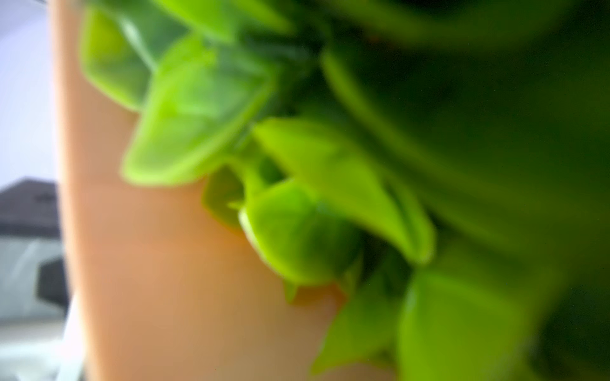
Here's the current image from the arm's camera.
Question: Compute the depth of the spot at [249, 347] in camera coordinates.
(1) 482 millimeters
(2) 81 millimeters
(3) 266 millimeters
(4) 147 millimeters
Answer: 2

Question: how far apart the spot at [191, 364] and the spot at [365, 327]
(1) 63 millimeters
(2) 35 millimeters
Answer: 1

Question: What's the distance from my viewpoint to the spot at [188, 368]?
(1) 230 millimeters
(2) 130 millimeters
(3) 74 millimeters
Answer: 3

Question: Say the depth of the spot at [365, 327].
(1) 24 millimeters
(2) 14 millimeters
(3) 43 millimeters
(4) 77 millimeters
Answer: 4

